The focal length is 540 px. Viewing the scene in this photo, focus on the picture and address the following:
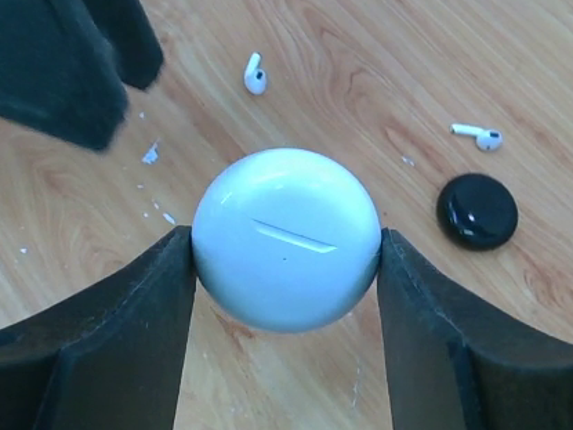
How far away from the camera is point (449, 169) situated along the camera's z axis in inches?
13.47

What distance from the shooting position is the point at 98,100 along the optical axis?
4.02 inches

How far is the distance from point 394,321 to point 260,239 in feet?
0.121

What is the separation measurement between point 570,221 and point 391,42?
17.1cm

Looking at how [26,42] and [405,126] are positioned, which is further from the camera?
[405,126]

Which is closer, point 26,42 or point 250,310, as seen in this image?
point 26,42

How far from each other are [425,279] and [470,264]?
23.1cm

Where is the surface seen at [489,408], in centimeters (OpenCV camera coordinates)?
(2.3, 2.2, 6.2)

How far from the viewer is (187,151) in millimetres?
328

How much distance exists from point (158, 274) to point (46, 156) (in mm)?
240

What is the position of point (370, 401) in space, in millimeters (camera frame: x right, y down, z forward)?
(45, 98, 290)

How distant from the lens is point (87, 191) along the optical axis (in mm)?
313

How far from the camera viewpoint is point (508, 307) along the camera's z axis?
31.5 centimetres

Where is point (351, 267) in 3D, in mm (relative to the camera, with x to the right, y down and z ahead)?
(16, 13, 133)

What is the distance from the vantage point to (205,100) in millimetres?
341

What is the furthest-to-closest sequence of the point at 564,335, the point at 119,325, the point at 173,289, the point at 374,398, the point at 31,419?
1. the point at 564,335
2. the point at 374,398
3. the point at 173,289
4. the point at 119,325
5. the point at 31,419

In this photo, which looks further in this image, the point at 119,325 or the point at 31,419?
the point at 119,325

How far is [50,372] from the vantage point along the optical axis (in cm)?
6.6

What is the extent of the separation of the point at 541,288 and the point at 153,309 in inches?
11.04

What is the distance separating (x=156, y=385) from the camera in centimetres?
11.1

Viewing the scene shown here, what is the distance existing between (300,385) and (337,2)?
262mm

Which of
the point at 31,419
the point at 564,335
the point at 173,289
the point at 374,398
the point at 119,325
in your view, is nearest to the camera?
the point at 31,419

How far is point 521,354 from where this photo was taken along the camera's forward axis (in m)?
0.068
